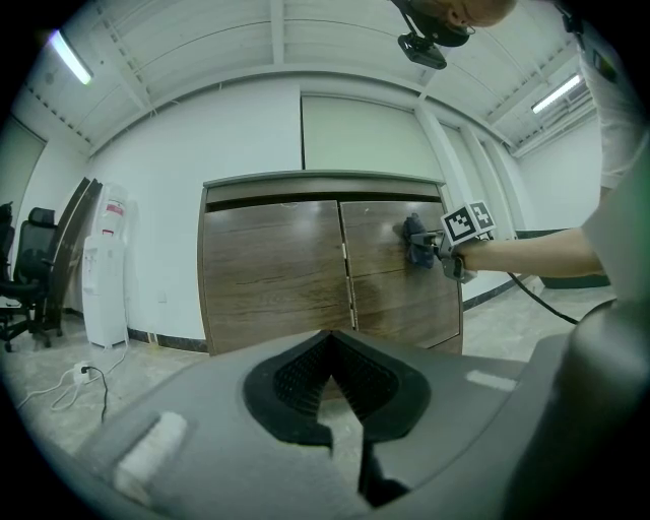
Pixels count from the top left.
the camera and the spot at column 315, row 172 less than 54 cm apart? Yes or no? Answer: Yes
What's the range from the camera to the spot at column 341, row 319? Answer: That's 35.5 cm.
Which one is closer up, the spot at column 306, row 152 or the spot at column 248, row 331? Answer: The spot at column 248, row 331, by the look of it.
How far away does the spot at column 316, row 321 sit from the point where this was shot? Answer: 34.8 cm or so.
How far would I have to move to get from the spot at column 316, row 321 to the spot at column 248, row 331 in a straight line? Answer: I'd say 16.6 cm.
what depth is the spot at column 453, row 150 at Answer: Roughly 123.6 cm from the viewpoint.
